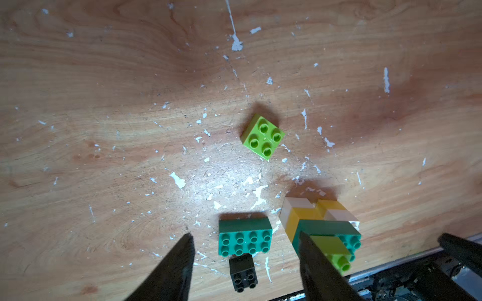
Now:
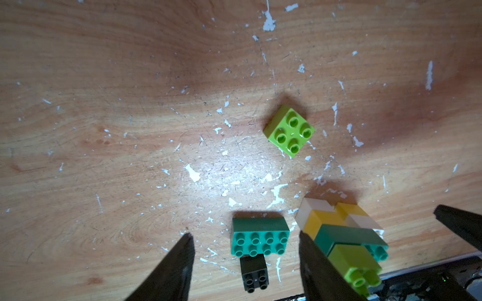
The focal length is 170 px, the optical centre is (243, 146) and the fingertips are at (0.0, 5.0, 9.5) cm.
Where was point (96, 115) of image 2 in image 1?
[87, 132]
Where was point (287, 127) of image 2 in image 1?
[259, 133]
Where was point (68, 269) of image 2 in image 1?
[64, 279]
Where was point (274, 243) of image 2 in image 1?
[259, 242]
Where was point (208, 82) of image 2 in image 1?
[187, 97]
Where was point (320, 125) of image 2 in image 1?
[292, 129]
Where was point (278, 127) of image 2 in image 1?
[251, 133]
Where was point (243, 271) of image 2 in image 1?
[232, 272]
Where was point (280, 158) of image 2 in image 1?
[258, 162]
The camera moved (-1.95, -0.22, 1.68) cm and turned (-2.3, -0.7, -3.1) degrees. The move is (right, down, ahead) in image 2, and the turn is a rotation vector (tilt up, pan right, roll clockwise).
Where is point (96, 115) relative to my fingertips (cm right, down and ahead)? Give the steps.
Same point in image 1: (87, 132)
Lens distortion: small
Corrected for the turn = (87, 132) rotated by (2.3, 0.7, 3.1) degrees = (91, 117)
Parallax in x = 91 - 96 = -5 px, too small to triangulate
Estimated depth ≈ 13.7 cm
Right of the camera ≈ -11.9 cm
Down from the camera ≈ -2.3 cm
From the fingertips = (right, down, depth) - fingertips = (-11.9, -2.3, 13.7) - (0.0, 5.0, 9.5) = (-11.9, -7.3, 4.2) cm
If I closed now, would that point be between the fingertips? no
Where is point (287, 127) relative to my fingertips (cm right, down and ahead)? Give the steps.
Same point in image 1: (259, 133)
Lens distortion: small
Corrected for the turn = (259, 133) rotated by (2.3, 0.7, 3.1) degrees = (262, 127)
Parallax in x = 262 - 287 = -25 px
Pixels from centre = 262 - 243 = 19 px
Depth = (focal length · move right - pixels from centre · move ahead) / parallax = (170 · (-1.95) - 19 · 1.68) / (-25) = (-331.5 - 31.92) / (-25) = -363.42 / (-25) = 14.5 cm
Right of the camera = (x - centre x) · depth / focal length = (287 - 243) · 14.5 / 170 = 3.8 cm
Down from the camera = (y - centre y) · depth / focal length = (127 - 146) · 14.5 / 170 = -1.6 cm
From the fingertips = (right, down, depth) - fingertips = (3.8, -1.6, 14.5) - (0.0, 5.0, 9.5) = (3.8, -6.6, 5.0) cm
If I closed now, would that point be between the fingertips? no
